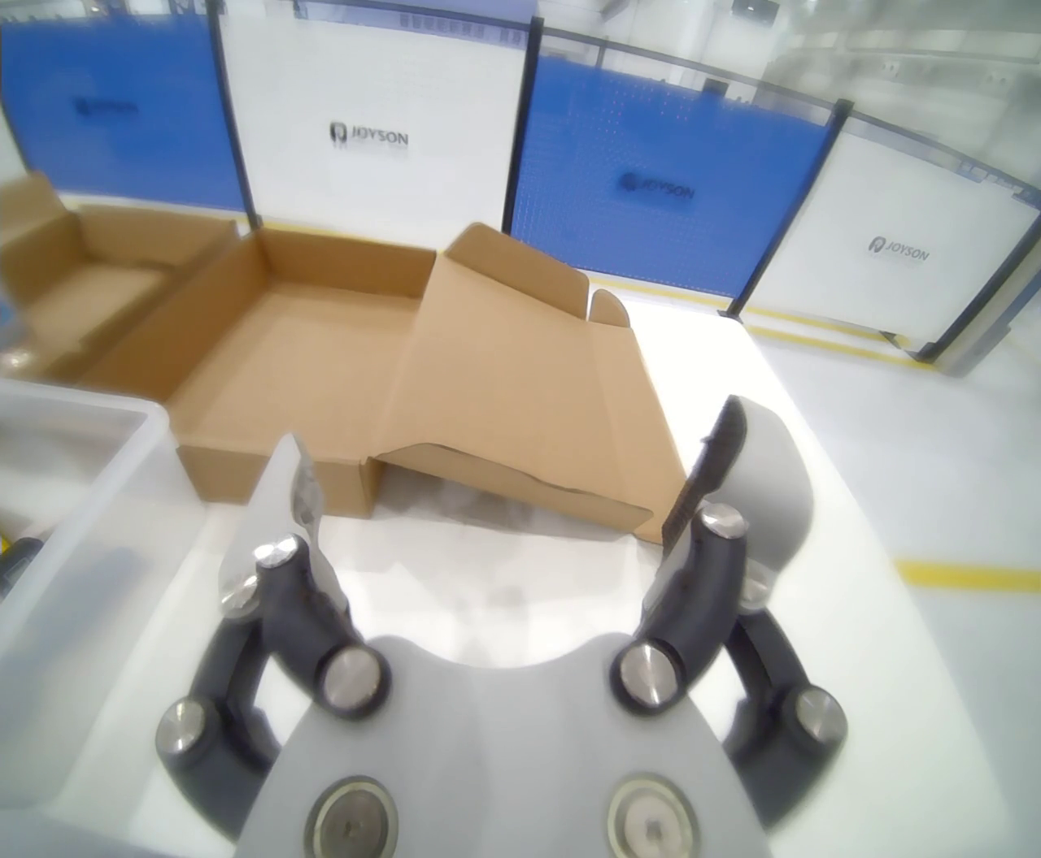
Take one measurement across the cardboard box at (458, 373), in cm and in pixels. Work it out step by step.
Physical size ≈ 49.3 cm
Edges: (116, 344), (653, 390)
Apparent size = √((653 - 116)² + (390 - 344)²) = 539 px
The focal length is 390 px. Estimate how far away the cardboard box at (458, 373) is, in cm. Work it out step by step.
Depth = focal length · physical size / apparent size = 390 · 49.3 / 539 = 35.7 cm
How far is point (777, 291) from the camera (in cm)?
244.2
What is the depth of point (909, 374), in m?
2.47
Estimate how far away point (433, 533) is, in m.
0.29
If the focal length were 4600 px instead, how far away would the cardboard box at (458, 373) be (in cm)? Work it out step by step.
Depth = focal length · physical size / apparent size = 4600 · 49.3 / 539 = 420.7 cm
